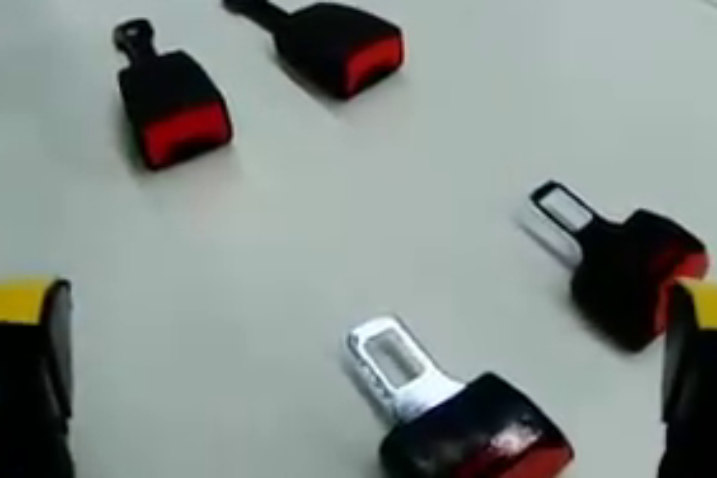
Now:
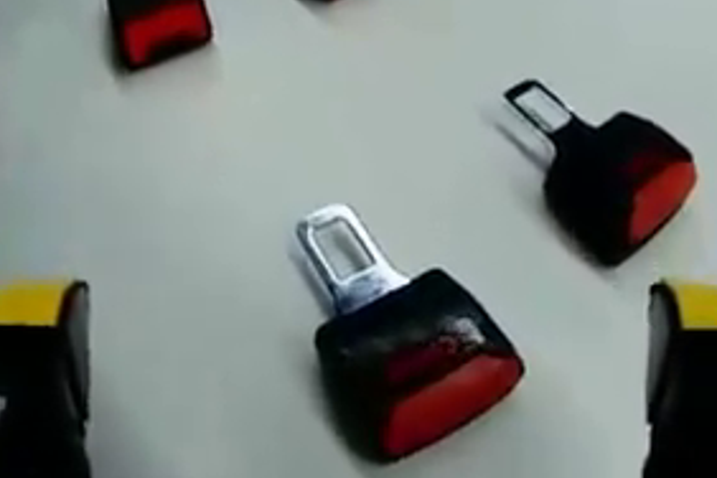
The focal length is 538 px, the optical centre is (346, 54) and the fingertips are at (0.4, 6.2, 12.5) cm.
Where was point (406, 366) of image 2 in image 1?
[476, 466]
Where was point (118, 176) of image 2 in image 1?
[153, 288]
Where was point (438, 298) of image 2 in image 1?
[494, 400]
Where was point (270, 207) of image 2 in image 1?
[314, 319]
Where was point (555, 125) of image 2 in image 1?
[579, 225]
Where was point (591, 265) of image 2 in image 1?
[619, 354]
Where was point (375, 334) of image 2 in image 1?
[443, 441]
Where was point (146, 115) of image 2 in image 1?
[172, 223]
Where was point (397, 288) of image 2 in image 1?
[454, 394]
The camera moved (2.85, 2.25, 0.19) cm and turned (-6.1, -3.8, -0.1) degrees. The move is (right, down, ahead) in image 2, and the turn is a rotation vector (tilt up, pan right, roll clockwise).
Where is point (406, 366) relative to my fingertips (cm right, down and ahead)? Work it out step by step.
Same point in image 1: (476, 466)
Lens distortion: too large to triangulate
Estimated depth ~ 12.2 cm
Right of the camera ~ 1.6 cm
Down from the camera ~ 8.1 cm
From the fingertips = (right, down, depth) - fingertips = (1.6, 8.1, 12.2) - (0.4, 6.2, 12.5) = (1.2, 1.9, -0.3) cm
Between the fingers? no
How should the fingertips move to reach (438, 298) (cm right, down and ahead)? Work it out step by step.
Same point in image 1: (494, 400)
Lens distortion: too large to triangulate
Estimated depth ~ 13.9 cm
Right of the camera ~ 2.6 cm
Down from the camera ~ 6.9 cm
From the fingertips = (right, down, depth) - fingertips = (2.6, 6.9, 13.9) - (0.4, 6.2, 12.5) = (2.2, 0.7, 1.4) cm
Between the fingers? maybe
